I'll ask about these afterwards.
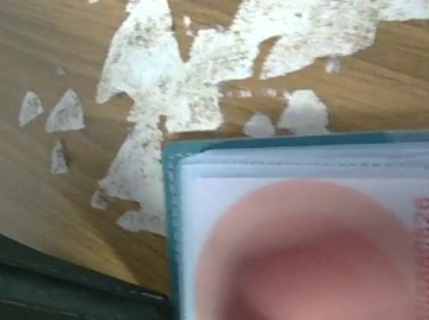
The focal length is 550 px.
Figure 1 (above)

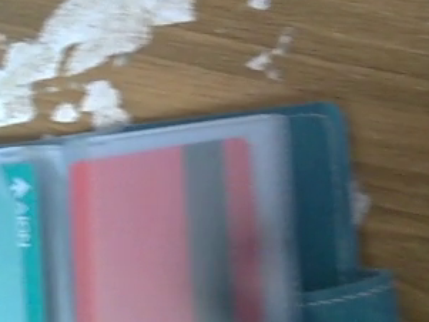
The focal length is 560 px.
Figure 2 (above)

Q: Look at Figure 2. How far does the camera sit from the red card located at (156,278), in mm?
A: Roughly 134 mm
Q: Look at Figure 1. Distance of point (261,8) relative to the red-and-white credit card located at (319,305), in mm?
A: Roughly 66 mm
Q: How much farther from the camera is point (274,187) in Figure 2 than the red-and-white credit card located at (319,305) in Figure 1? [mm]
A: 31 mm
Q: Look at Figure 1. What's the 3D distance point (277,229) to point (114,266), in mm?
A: Roughly 70 mm
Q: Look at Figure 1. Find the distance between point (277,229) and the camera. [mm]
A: Roughly 100 mm
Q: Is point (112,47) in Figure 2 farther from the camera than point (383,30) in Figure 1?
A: Yes
